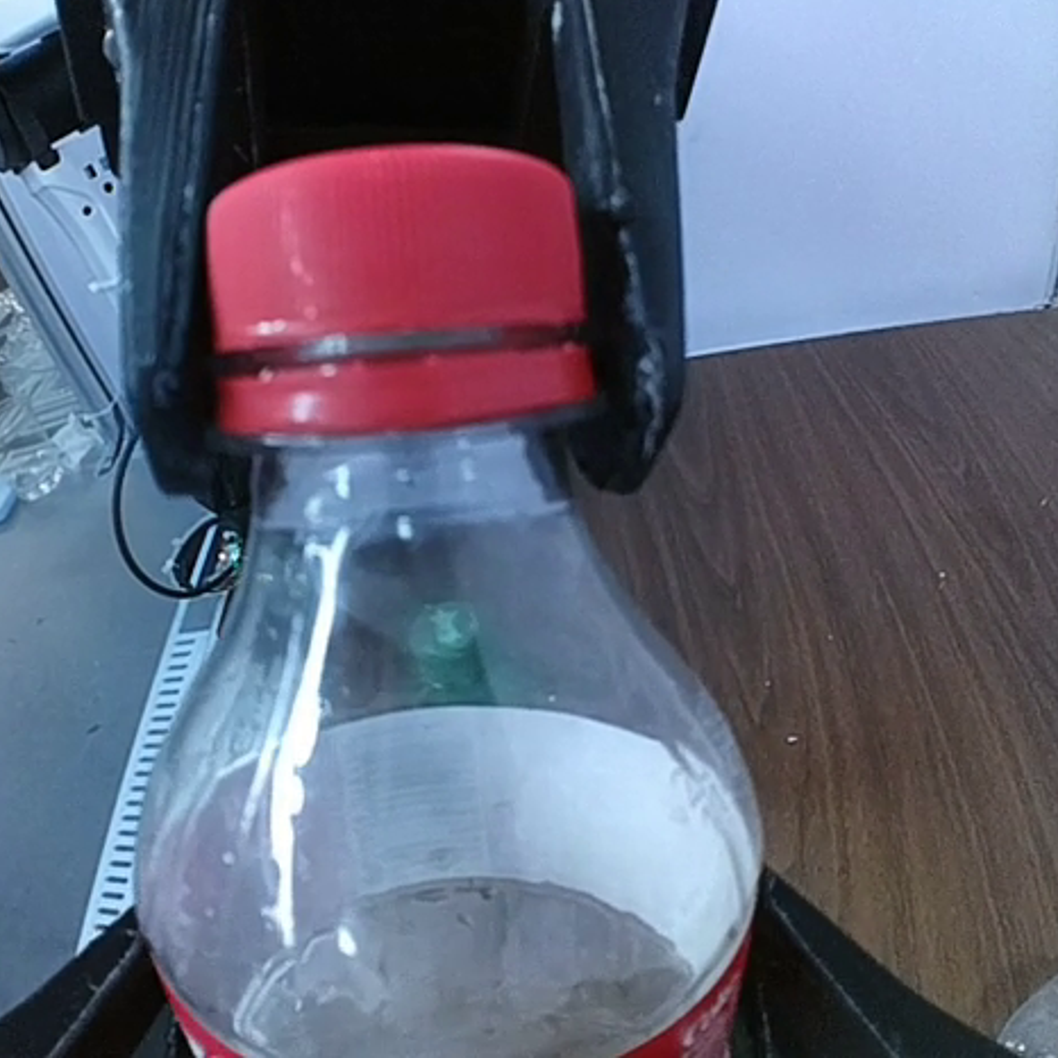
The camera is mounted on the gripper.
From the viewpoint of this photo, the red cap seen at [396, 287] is 4.7 centimetres away.
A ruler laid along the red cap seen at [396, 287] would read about 2.7 centimetres.
